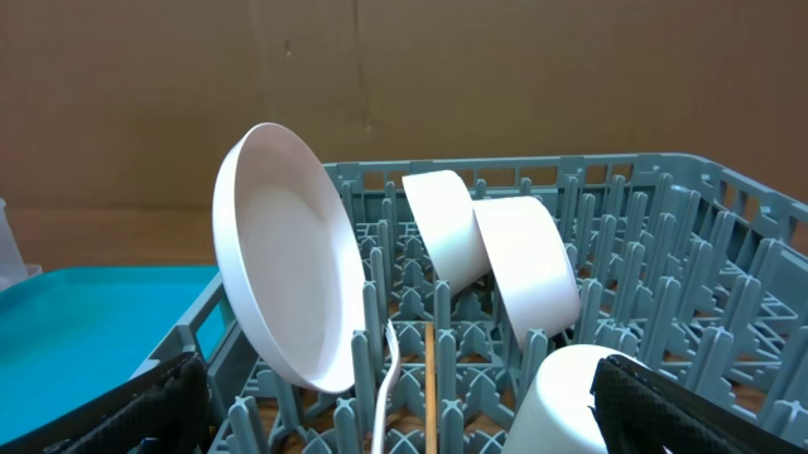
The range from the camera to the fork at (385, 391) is 26 centimeters.
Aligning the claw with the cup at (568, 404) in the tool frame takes 7 centimeters right and 6 centimeters down.
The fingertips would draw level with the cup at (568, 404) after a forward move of 5 centimeters.
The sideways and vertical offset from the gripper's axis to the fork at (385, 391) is 1 centimeter left and 14 centimeters down.
